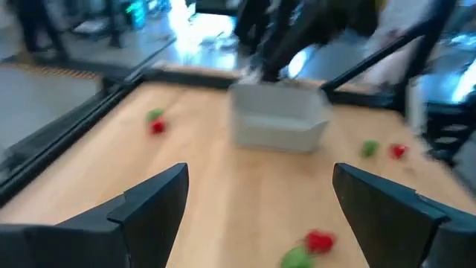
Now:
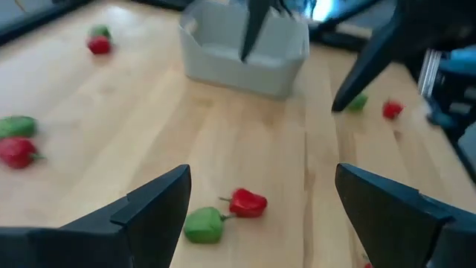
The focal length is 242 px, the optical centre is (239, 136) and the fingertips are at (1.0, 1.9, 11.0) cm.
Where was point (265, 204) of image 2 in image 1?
[335, 239]
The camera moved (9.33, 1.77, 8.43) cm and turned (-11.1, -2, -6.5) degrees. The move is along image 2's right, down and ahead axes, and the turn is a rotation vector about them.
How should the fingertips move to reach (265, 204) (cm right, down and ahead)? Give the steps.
In image 1: (335, 239)
Lens distortion: small
With the camera's turn undone = (335, 239) rotated by (11.1, 2, 6.5) degrees = (329, 198)
Shift in x = 329 - 265 = 64 px
Pixels from centre = 329 - 239 = 90 px
Depth = (focal length * move right - pixels from centre * move ahead) / shift = (242 * 9.33 - 90 * 8.43) / 64 = (2257.86 - 758.7) / 64 = 1499.16 / 64 = 23.4 cm
Right of the camera = (x - centre x) * depth / focal length = (265 - 239) * 23.4 / 242 = 2.5 cm
Down from the camera = (y - centre y) * depth / focal length = (204 - 136) * 23.4 / 242 = 6.6 cm
Offset = (right, down, depth) - fingertips = (2.5, 6.6, 23.4) - (1.0, 1.9, 11.0) = (1.5, 4.7, 12.4) cm
Between the fingers? no
